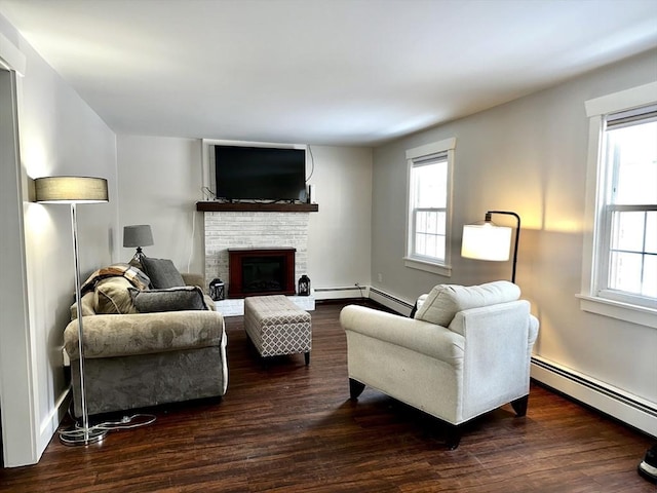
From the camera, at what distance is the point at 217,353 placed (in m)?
3.07

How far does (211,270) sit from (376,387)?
11.9ft

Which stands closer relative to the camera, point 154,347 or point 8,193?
point 8,193

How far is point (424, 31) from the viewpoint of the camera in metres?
2.38

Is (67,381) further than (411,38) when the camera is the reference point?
Yes

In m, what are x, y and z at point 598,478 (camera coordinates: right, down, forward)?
(1.44, 1.23, 2.27)

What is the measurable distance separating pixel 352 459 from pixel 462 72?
267 centimetres

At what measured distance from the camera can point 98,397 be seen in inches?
111

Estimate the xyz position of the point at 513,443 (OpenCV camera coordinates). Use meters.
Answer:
(1.14, 1.20, 2.61)

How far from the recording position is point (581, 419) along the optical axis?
2900 mm

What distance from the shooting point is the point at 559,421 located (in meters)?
2.88

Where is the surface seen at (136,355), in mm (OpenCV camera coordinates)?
(-1297, 737, 2871)

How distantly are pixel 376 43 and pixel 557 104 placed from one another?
1688 millimetres

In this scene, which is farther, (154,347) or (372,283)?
(372,283)

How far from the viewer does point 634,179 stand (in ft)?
9.24

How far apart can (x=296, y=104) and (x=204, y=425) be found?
280 cm

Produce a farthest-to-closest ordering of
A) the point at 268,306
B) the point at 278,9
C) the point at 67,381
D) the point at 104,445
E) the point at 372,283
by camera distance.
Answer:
1. the point at 372,283
2. the point at 268,306
3. the point at 67,381
4. the point at 104,445
5. the point at 278,9

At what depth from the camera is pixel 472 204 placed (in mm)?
4328

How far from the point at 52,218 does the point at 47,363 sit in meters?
0.93

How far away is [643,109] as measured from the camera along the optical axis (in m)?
2.70

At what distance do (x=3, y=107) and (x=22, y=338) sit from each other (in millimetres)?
1225

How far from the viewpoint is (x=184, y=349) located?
2979 mm

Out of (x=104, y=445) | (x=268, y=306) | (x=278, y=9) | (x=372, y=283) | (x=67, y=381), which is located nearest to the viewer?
(x=278, y=9)
